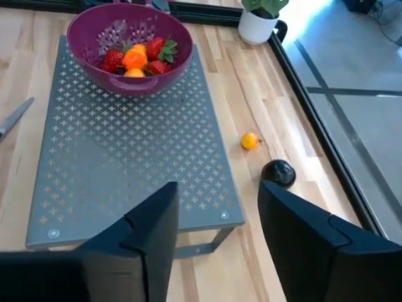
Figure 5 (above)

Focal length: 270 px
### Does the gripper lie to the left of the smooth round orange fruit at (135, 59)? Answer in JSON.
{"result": false}

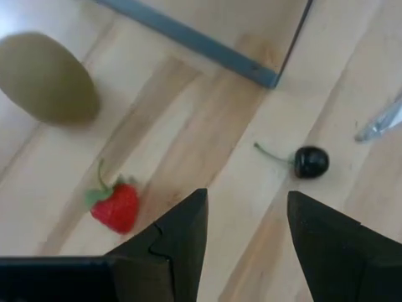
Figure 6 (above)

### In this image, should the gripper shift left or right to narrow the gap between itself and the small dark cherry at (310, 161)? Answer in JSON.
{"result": "right"}

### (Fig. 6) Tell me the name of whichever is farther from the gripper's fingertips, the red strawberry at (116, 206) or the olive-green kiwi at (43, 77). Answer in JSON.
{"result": "olive-green kiwi"}

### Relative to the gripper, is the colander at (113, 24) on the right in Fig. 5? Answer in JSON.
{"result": false}

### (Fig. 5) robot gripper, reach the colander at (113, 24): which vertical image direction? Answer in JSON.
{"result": "up"}

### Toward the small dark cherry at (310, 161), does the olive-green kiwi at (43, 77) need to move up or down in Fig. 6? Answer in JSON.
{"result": "down"}

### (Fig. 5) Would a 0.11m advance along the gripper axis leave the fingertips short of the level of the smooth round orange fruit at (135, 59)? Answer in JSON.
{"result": true}

